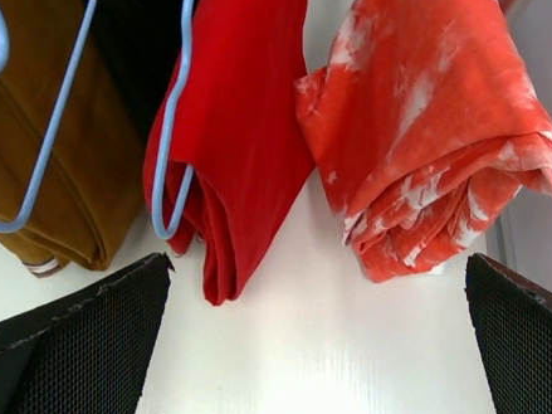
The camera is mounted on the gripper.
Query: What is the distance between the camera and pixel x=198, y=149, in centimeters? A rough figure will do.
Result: 23 centimeters
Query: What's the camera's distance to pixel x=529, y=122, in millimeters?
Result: 233 millimeters
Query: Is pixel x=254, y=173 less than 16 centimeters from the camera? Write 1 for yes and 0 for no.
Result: 0
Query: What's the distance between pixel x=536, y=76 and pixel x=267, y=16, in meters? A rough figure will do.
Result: 0.35 meters
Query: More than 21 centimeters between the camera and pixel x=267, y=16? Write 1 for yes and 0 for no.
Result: 1
